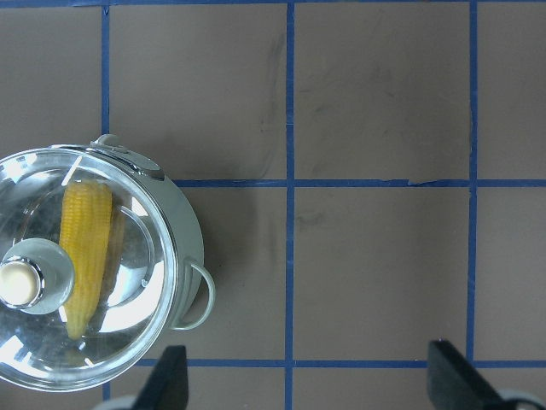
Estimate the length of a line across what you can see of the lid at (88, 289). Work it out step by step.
Physical size ≈ 23.6 cm
Opposite edges: (88, 152), (88, 387)
Size in the image = 387 - 152 = 235 px
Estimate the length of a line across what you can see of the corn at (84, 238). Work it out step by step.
Physical size ≈ 16.6 cm
Opposite edges: (76, 339), (89, 180)
Size in the image = √((89 - 76)² + (339 - 180)²) = 160 px
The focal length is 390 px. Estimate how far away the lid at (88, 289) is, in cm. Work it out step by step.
Depth = focal length × physical size / size in the image = 390 × 23.6 / 235 = 39.2 cm
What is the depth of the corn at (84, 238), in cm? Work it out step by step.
Depth = focal length × physical size / size in the image = 390 × 16.6 / 160 = 40.5 cm
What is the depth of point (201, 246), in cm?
50.3
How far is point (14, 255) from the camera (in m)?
0.34
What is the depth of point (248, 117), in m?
0.51
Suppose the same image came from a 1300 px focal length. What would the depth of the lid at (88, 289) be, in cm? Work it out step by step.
Depth = focal length × physical size / size in the image = 1300 × 23.6 / 235 = 130.6 cm
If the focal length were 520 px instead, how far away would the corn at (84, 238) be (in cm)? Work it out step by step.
Depth = focal length × physical size / size in the image = 520 × 16.6 / 160 = 54.0 cm
